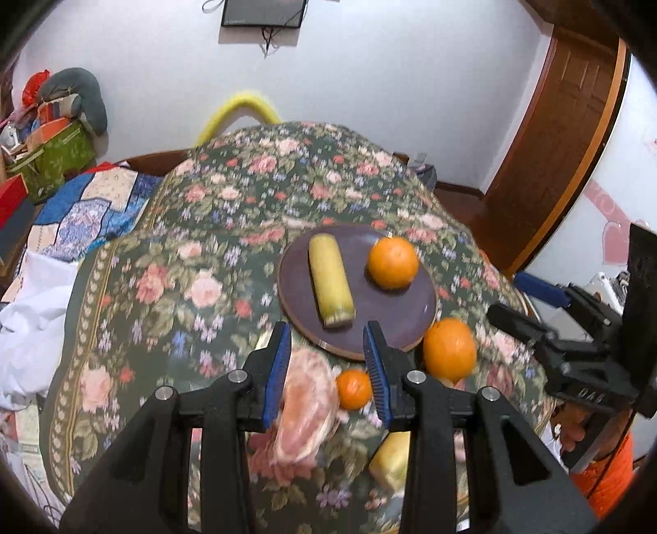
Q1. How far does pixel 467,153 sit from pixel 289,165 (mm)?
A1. roughly 1874 millimetres

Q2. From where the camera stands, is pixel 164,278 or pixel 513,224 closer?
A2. pixel 164,278

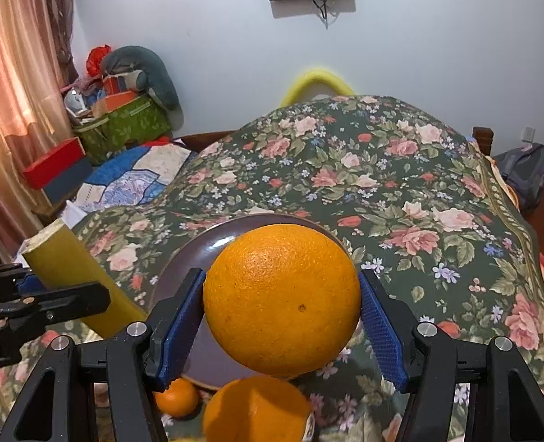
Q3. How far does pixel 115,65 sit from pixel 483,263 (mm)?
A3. roughly 1900 millimetres

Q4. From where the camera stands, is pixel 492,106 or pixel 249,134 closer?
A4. pixel 249,134

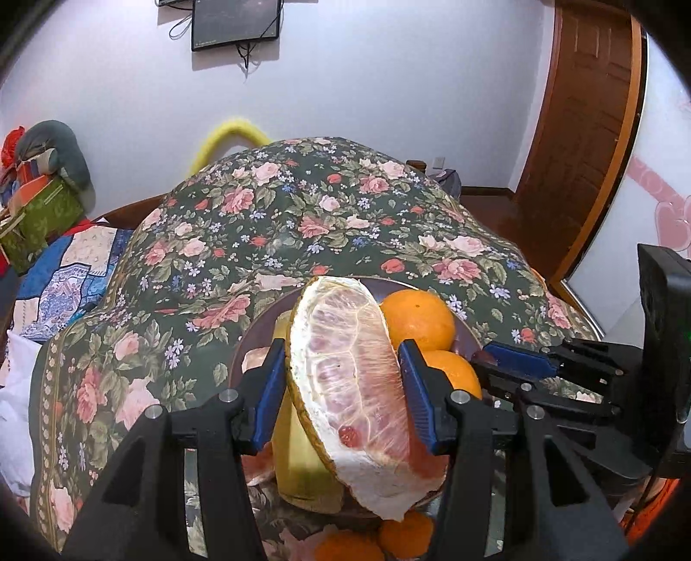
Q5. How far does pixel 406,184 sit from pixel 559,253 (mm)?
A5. roughly 1687 millimetres

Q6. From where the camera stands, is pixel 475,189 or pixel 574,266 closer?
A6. pixel 574,266

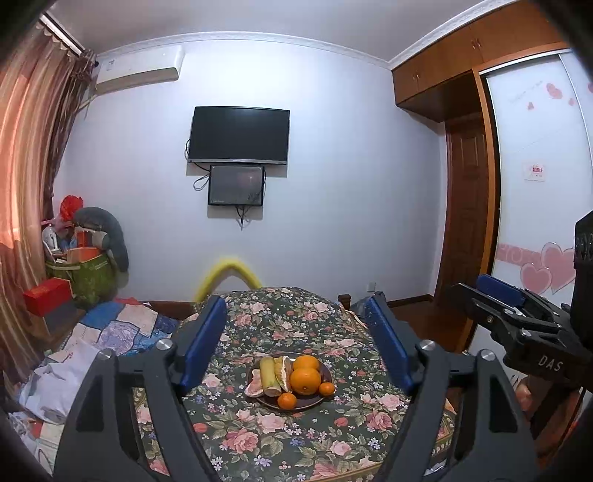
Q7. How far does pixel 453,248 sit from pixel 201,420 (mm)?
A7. roughly 2430 millimetres

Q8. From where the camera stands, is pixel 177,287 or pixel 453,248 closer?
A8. pixel 177,287

